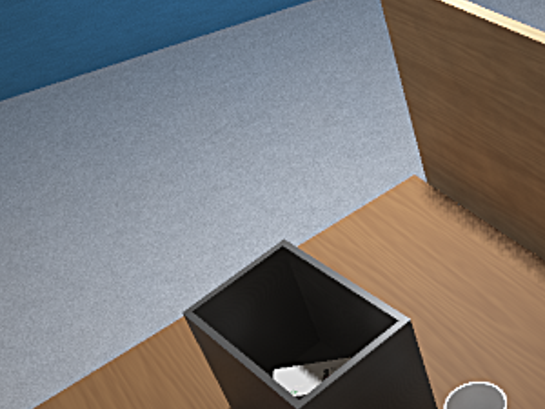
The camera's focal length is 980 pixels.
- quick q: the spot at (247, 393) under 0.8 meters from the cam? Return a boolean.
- false
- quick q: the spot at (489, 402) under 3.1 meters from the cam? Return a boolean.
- true
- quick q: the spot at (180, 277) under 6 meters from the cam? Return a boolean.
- true
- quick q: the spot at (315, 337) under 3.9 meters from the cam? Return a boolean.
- true
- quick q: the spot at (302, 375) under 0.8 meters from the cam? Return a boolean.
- false
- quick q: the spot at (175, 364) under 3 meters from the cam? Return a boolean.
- true
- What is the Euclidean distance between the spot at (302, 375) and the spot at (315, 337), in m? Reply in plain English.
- Measured point to point, the spot at (302, 375) and the spot at (315, 337) are 0.15 meters apart.
